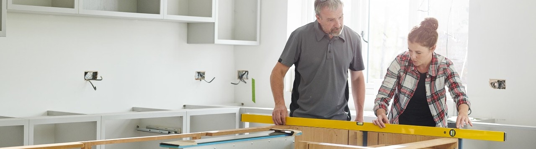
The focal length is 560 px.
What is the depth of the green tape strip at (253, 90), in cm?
439.8
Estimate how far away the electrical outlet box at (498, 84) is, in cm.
321.3
